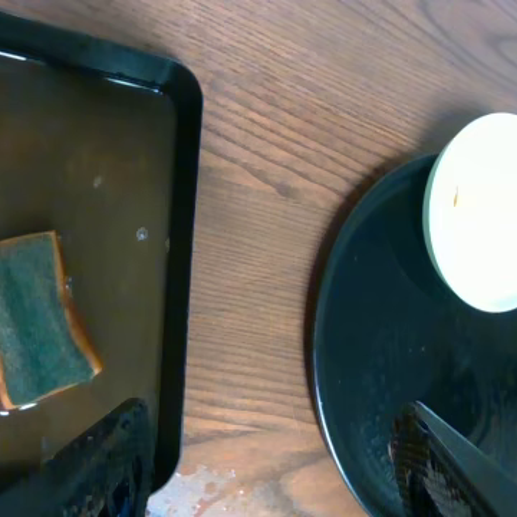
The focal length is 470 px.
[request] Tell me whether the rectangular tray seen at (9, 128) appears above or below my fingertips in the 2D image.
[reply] above
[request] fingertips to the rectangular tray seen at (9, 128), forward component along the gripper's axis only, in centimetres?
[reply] 22
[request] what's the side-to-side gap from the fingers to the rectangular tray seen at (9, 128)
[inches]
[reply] 6 left
